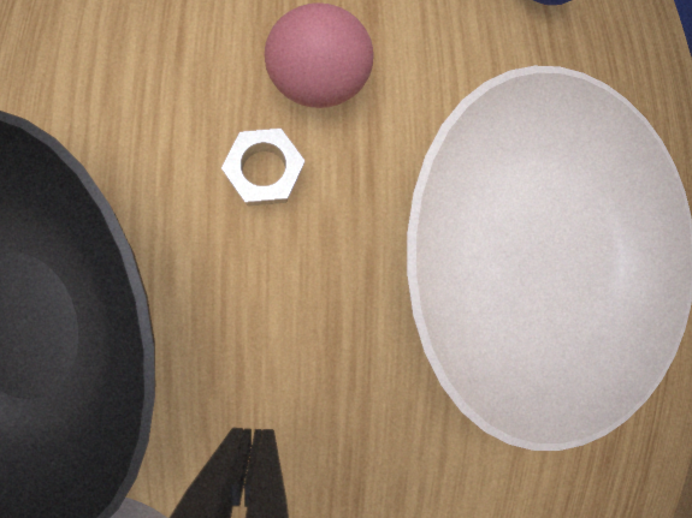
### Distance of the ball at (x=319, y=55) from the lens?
Roughly 129 mm.

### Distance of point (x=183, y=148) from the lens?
Roughly 157 mm.

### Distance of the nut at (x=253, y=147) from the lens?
Roughly 152 mm.

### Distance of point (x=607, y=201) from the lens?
Roughly 181 mm.

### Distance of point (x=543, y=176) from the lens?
Roughly 178 mm.

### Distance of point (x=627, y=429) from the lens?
Roughly 192 mm.

